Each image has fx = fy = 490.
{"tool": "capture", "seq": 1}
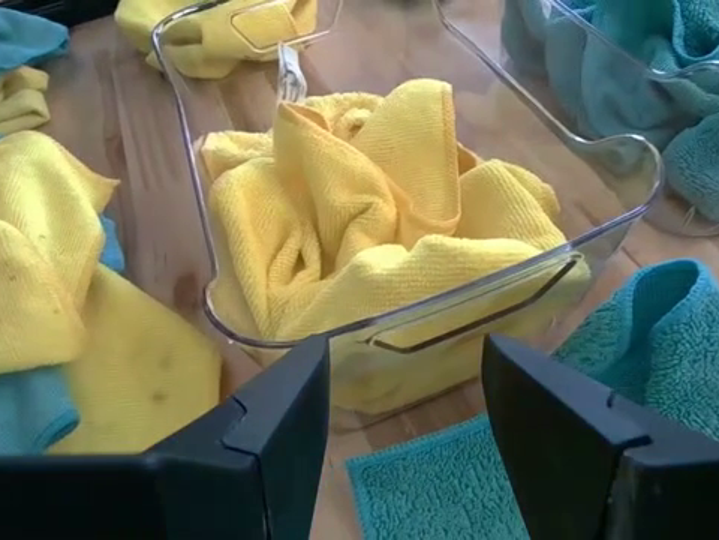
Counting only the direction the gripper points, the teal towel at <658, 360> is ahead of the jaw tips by 80 mm.
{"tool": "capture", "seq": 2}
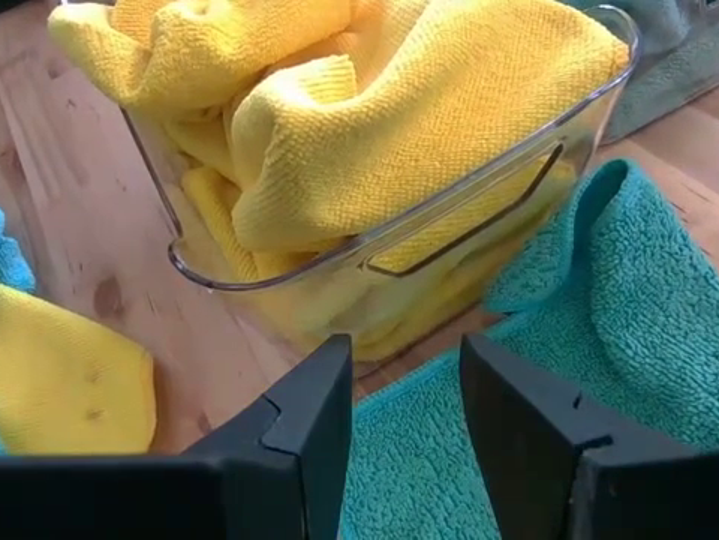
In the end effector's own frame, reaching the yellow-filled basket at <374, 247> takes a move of 8 mm left, 10 mm up and 49 mm forward.
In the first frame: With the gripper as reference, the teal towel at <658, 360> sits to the right.
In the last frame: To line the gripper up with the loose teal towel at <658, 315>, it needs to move 100 mm right.
